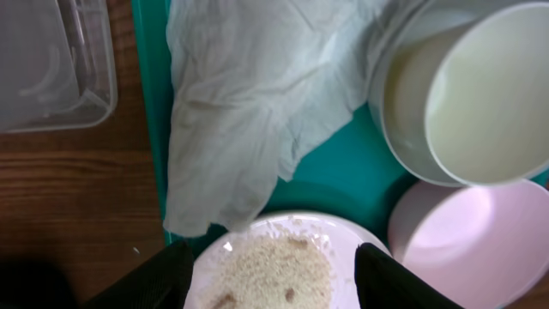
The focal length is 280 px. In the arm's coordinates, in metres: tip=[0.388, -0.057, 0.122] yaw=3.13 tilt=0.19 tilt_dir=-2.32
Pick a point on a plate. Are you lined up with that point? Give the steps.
Plate: pixel (336, 235)
Going straight down, the gripper lands at: (256, 162)
Gap right in the picture ≈ 0.068 m
Gap up in the picture ≈ -0.075 m
Picture right, in the arm's axes = (cos(yaw), sin(yaw)) = (cos(3.13), sin(3.13)) = (-1.000, 0.012)
Picture up, in the arm's axes = (-sin(yaw), cos(yaw)) = (-0.012, -1.000)
Move = gap right × picture right + gap up × picture up = 0.068 × (-1.000, 0.012) + (-0.075) × (-0.012, -1.000) = (-0.067, 0.076) m
Goal = tip + move = (0.388, -0.057) + (-0.067, 0.076) = (0.321, 0.019) m
Length of the move = √((-0.067)² + 0.076²) = 0.101 m
Lined up (within 0.02 m)? 0.101 ≥ 0.02, so no
